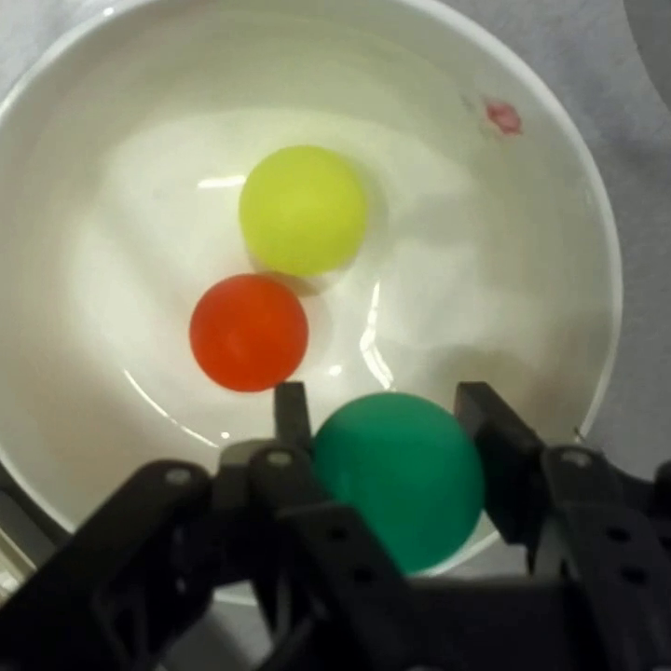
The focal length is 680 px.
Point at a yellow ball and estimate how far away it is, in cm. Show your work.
Position in the image: (303, 211)
Edges: (303, 145), (303, 279)
Size in pixels = 279 - 145 = 134 px
Actual size ≈ 4.1 cm
Distance from the camera = focal length * actual size / size in pixels = 680 * 4.1 / 134 = 20.8 cm
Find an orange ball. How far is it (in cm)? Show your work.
Position in the image: (247, 333)
Edges: (189, 333), (308, 333)
Size in pixels = 308 - 189 = 119 px
Actual size ≈ 4.0 cm
Distance from the camera = focal length * actual size / size in pixels = 680 * 4.0 / 119 = 22.9 cm
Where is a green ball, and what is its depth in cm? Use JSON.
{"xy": [398, 494], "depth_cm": 14.8}
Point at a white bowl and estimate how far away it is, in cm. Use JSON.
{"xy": [45, 233], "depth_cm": 20.9}
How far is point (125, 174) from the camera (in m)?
0.220
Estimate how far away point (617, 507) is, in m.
0.103
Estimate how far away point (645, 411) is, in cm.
25.9
